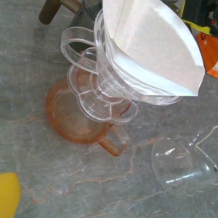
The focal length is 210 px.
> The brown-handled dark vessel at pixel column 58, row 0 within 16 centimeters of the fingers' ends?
No
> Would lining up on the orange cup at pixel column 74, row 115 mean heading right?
No
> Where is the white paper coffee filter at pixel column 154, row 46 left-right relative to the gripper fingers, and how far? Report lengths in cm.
Right: 2.6 centimeters
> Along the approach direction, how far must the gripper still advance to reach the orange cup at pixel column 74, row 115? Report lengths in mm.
199 millimeters
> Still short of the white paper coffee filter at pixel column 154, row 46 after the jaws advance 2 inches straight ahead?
Yes
